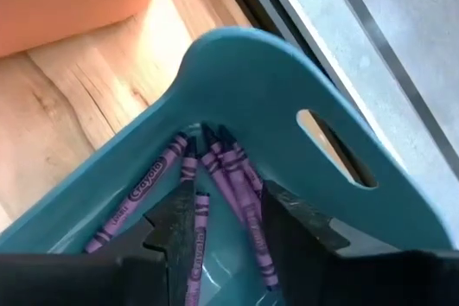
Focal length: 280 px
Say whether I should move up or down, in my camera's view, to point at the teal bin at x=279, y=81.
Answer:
up
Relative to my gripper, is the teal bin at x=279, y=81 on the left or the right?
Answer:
right
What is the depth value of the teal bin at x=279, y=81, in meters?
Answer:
approx. 0.113 m
